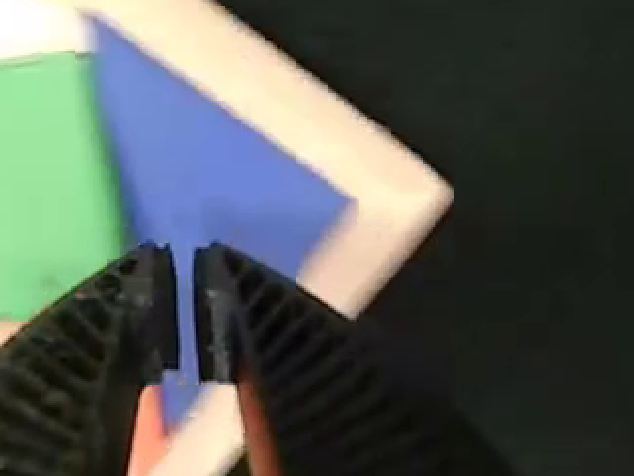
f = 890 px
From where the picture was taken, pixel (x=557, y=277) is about 158 mm away.
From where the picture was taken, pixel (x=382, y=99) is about 142 mm away.
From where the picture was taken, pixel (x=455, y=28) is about 140 mm away.
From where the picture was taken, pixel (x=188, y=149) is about 136 mm away.
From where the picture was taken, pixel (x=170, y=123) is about 135 mm away.
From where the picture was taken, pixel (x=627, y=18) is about 143 mm away.
